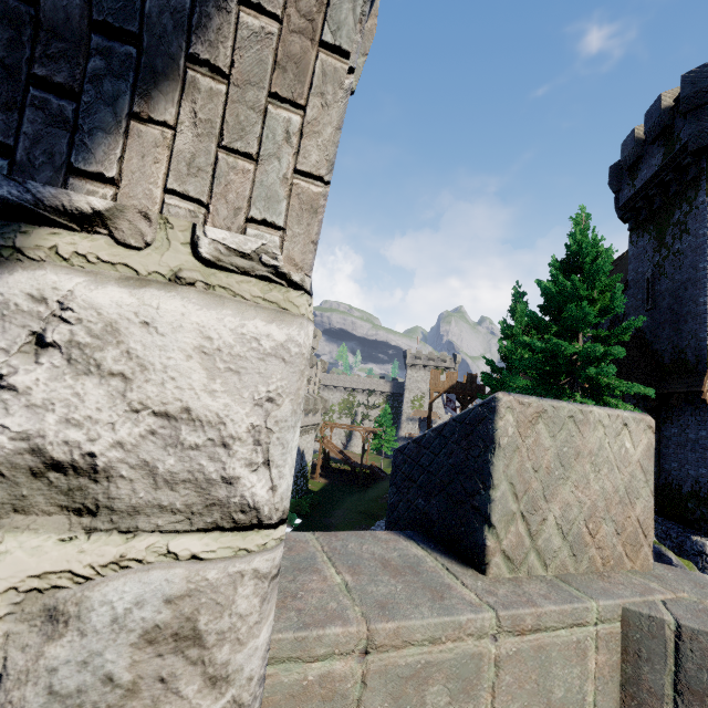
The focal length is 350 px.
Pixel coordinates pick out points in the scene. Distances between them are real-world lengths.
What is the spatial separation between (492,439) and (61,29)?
7.35 feet

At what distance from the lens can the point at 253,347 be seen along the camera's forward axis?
0.97 metres

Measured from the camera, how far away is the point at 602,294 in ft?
48.9

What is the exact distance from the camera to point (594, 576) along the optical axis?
205cm

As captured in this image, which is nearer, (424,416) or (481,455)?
(481,455)

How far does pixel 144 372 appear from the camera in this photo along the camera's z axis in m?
0.88

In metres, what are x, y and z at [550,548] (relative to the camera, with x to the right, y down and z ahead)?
(1.12, 1.11, 2.02)

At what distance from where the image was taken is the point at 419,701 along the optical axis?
4.58 feet

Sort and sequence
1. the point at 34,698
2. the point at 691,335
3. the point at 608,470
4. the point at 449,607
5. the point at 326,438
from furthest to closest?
1. the point at 326,438
2. the point at 691,335
3. the point at 608,470
4. the point at 449,607
5. the point at 34,698

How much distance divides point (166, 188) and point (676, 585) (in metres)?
3.24

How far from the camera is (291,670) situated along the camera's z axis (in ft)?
4.09

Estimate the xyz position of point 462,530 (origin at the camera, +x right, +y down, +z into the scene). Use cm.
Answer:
(64, 104, 208)

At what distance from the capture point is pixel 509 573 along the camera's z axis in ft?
6.28

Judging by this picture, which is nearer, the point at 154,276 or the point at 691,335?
the point at 154,276

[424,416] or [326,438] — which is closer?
[326,438]

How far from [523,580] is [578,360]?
48.2ft

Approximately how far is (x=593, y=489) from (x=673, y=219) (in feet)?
72.8

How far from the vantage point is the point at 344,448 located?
77.7 meters

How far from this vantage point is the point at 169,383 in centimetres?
89

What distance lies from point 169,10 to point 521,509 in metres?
2.46

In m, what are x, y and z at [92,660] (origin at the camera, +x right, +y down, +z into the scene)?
(-0.59, 0.69, 0.80)

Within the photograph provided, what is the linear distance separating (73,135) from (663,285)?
23530 mm

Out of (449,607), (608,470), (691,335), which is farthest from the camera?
(691,335)
